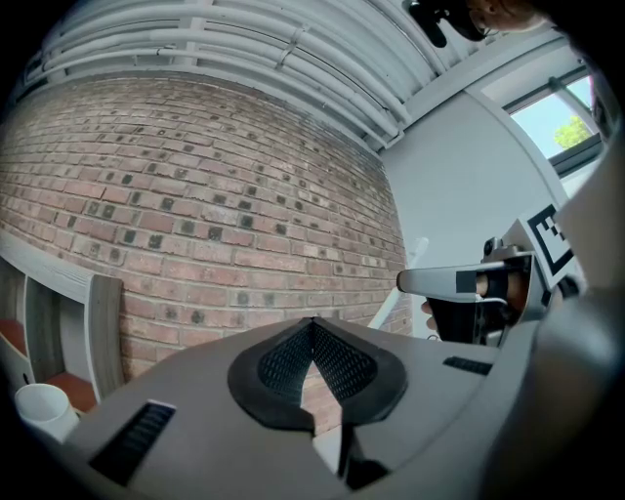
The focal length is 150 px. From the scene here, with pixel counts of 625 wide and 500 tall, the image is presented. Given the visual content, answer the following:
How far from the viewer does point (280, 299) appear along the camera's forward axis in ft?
1.428

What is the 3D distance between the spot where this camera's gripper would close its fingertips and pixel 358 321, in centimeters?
57.0

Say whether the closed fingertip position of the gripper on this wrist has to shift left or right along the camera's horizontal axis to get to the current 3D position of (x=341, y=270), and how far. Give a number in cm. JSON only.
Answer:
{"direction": "right", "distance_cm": 11.0}

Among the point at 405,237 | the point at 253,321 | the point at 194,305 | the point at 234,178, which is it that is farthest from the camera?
the point at 405,237

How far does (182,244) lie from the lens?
0.322 meters

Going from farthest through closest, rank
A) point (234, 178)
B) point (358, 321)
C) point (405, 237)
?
point (405, 237)
point (358, 321)
point (234, 178)

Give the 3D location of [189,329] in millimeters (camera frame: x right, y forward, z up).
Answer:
(-310, 282, -205)

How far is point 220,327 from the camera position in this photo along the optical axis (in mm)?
324

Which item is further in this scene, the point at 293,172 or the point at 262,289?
the point at 293,172

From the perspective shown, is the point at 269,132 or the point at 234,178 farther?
the point at 269,132

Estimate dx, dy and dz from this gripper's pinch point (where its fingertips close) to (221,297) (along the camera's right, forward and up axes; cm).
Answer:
(-25.2, 23.8, -7.7)

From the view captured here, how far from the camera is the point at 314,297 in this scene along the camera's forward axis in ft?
1.640

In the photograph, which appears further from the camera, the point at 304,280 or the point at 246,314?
the point at 304,280

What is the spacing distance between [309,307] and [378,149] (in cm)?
167.1

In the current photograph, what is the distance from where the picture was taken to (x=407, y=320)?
80.5 centimetres

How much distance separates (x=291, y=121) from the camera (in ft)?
2.296

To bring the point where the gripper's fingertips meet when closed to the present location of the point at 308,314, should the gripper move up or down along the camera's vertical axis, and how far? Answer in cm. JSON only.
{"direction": "down", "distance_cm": 16.8}

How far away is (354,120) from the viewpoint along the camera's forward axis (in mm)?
859

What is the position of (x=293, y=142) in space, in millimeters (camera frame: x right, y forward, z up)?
(-97, 655, 546)

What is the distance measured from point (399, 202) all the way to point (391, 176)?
0.299m

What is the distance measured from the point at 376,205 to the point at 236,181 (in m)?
0.830

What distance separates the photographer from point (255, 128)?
0.549 m

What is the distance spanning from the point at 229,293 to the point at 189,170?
416 millimetres

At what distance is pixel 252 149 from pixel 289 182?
208 mm

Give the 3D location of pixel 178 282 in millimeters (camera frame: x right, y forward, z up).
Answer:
(-344, 296, -87)

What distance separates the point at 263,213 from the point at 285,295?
0.280 meters

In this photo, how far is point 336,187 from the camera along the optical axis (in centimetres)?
73.0
